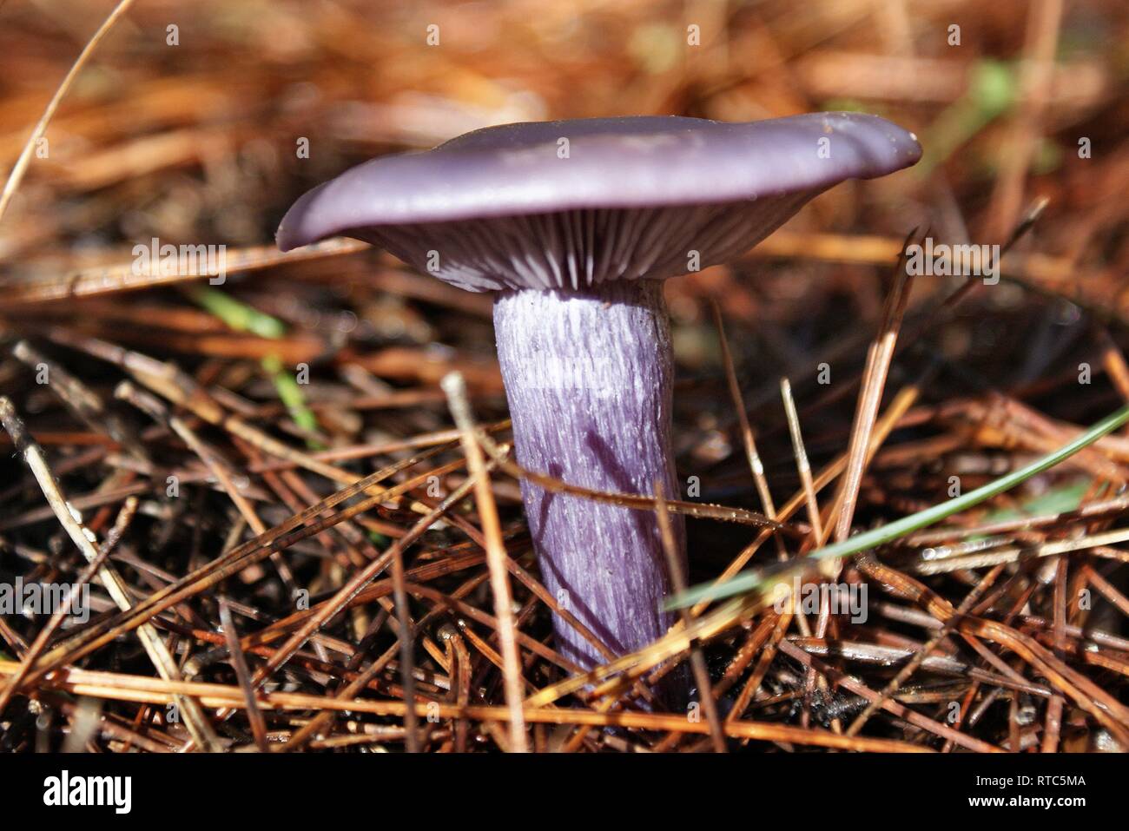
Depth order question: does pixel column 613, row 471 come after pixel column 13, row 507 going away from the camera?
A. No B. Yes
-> A.
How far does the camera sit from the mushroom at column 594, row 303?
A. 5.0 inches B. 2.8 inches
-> A.
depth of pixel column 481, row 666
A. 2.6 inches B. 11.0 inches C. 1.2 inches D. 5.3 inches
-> D.
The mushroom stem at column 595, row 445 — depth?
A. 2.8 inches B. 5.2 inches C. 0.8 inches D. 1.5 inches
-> B.
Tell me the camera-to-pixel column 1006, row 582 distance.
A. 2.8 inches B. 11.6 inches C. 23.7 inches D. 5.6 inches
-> D.
